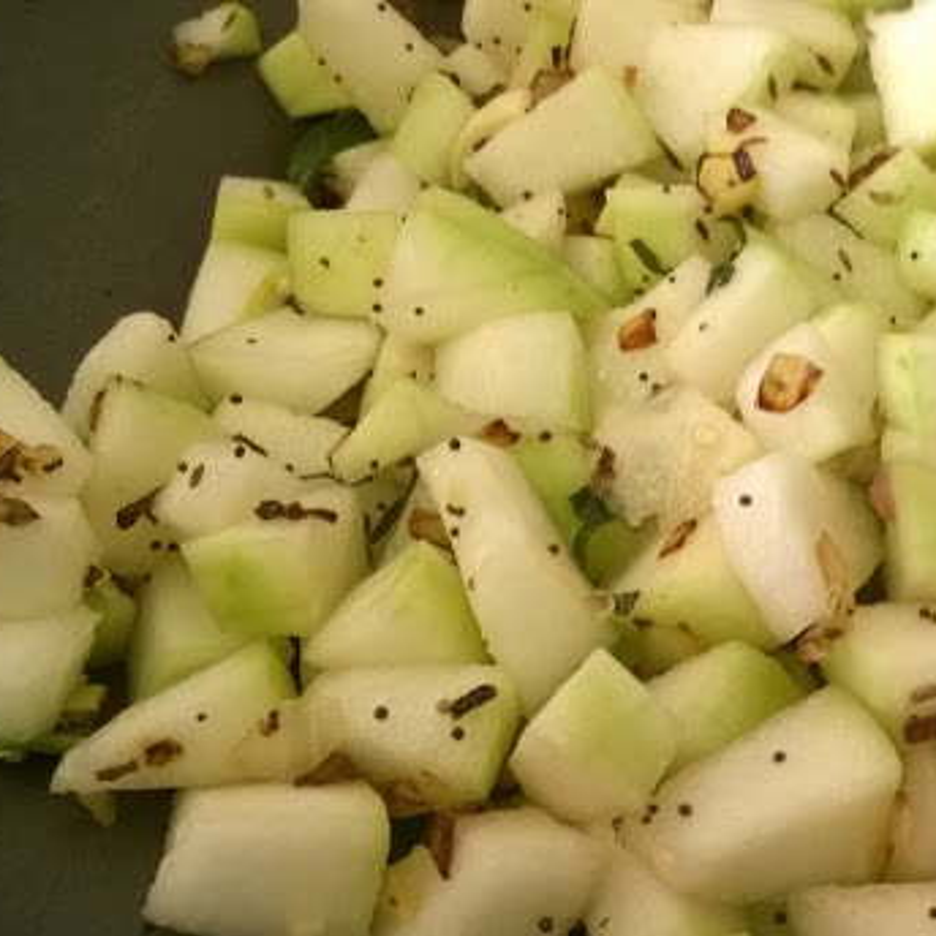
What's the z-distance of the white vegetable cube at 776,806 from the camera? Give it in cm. 23.1
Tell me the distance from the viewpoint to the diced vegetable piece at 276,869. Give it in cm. 22.8
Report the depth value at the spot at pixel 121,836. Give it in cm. 23.7
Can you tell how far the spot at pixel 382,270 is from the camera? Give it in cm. 27.2
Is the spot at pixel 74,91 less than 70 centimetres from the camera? yes
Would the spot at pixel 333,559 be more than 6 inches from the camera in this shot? yes
